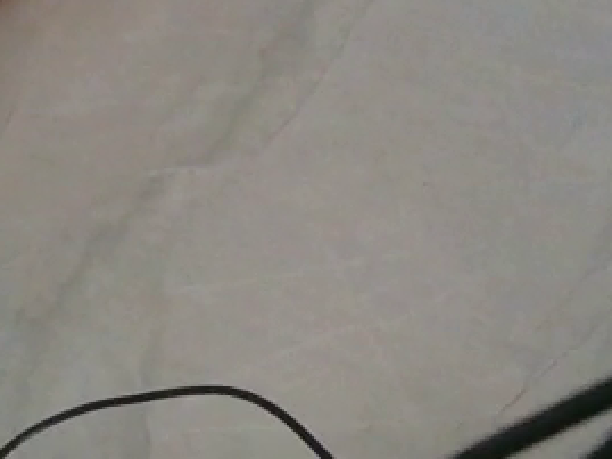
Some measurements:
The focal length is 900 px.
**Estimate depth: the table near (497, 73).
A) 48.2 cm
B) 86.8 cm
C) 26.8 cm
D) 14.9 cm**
C

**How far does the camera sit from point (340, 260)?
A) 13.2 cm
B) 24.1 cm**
B

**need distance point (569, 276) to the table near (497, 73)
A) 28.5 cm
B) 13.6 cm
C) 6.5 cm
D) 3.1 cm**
C

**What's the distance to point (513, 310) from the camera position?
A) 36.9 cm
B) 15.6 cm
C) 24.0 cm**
C

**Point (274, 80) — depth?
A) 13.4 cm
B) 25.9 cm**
B

